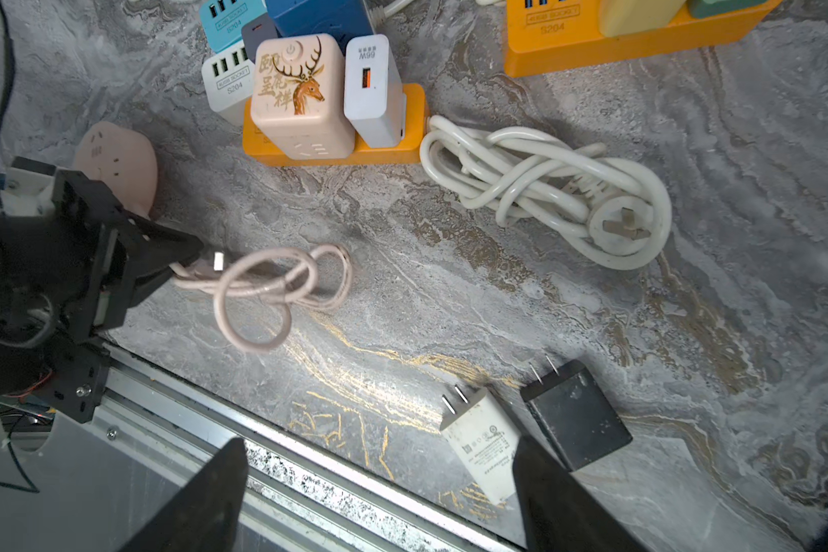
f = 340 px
required gripper move to reach the cream cube socket at (299, 76):
5.7 centimetres to the left / 9.2 centimetres up / 18.3 centimetres forward
the orange power strip at (554, 38) side-to-side offset from the jaws:
11.8 centimetres to the right
gripper-frame offset to the white plug at (373, 83):
1.0 centimetres to the left / 8.8 centimetres up / 18.0 centimetres forward
the orange power strip at (554, 38) distance from viewpoint:
24.1 centimetres
